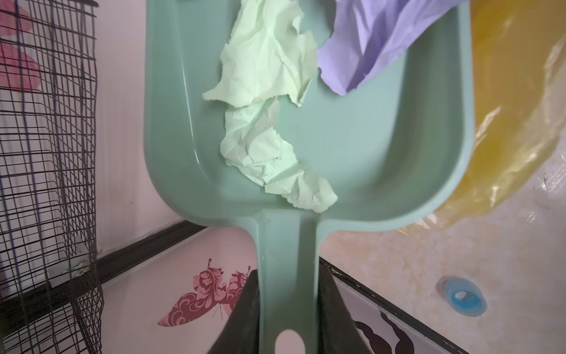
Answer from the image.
> For this image, determine the depth of pixel (111, 160). Give it in cm. Round it. Digits only.
33
> For this image, determine the depth of pixel (468, 339). Give it in cm. Round it. Digits only.
34
> For this image, determine the depth of pixel (269, 128). Give it in cm. Round it. Digits only.
10
> For this image, determine the depth of pixel (230, 164). Give it in cm. Round it. Digits only.
11
> For this image, determine the depth of pixel (314, 32). Give it in cm. Round it. Digits only.
10
> For this image, determine the depth of pixel (435, 90). Give it in cm. Round it. Digits only.
9
> Work out how far pixel (111, 160) is from pixel (451, 265). Give it in cm. Round it. Digits only.
59
